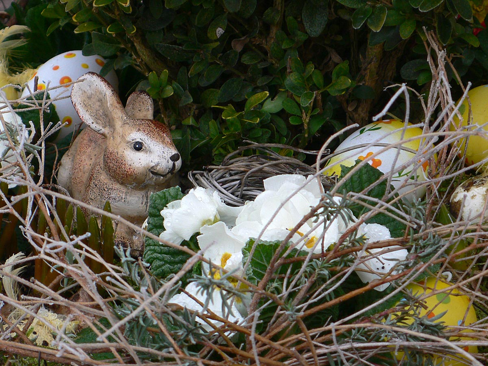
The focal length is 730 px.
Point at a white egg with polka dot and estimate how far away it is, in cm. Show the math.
Location: (64, 78)
Edges: (56, 139), (80, 51)
Span in pixels = sqrt((80 - 56)^2 + (139 - 51)^2) = 91 px
True span ≈ 6.3 cm
Distance from the camera = focal length * true span / span in pixels = 730 * 6.3 / 91 = 50.5 cm
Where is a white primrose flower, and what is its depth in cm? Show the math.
Location: (293, 212)
Edges: (258, 195), (340, 234)
Span in pixels = sqrt((340 - 258)^2 + (234 - 195)^2) = 91 px
True span ≈ 4.0 cm
Distance from the camera = focal length * true span / span in pixels = 730 * 4.0 / 91 = 32.1 cm
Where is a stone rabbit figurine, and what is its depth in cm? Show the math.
Location: (117, 154)
Edges: (97, 73), (139, 249)
Span in pixels = sqrt((139 - 97)^2 + (249 - 73)^2) = 181 px
True span ≈ 10.8 cm
Distance from the camera = focal length * true span / span in pixels = 730 * 10.8 / 181 = 43.6 cm
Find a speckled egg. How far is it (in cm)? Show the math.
Location: (386, 156)
Edges: (341, 143), (428, 165)
Span in pixels = sqrt((428 - 341)^2 + (165 - 143)^2) = 90 px
True span ≈ 5.2 cm
Distance from the camera = focal length * true span / span in pixels = 730 * 5.2 / 90 = 42.2 cm
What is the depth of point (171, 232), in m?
0.341
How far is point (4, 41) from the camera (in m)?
0.532
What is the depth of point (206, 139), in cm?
47.3
